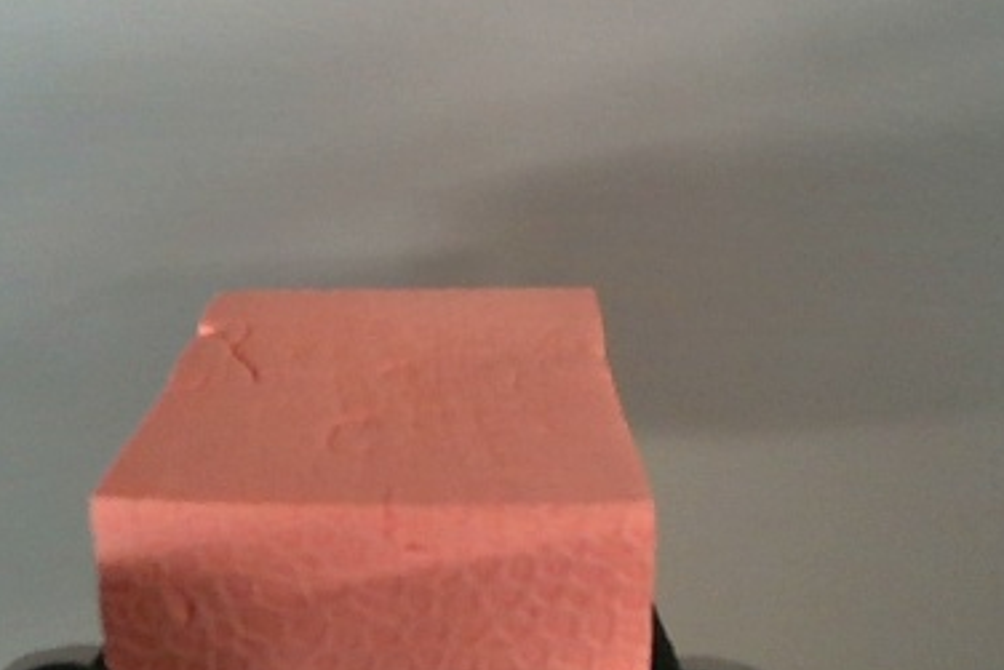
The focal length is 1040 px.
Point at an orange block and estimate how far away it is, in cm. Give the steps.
Pixel: (375, 505)
Opposite edges: (103, 583), (653, 579)
Size in the image = √((653 − 103)² + (583 − 579)²) = 550 px
Real size ≈ 6.0 cm
Distance = focal length × real size ÷ size in the image = 1040 × 6.0 ÷ 550 = 11.3 cm
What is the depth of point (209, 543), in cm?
11.2
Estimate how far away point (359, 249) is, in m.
0.22
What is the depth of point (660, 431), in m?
0.23
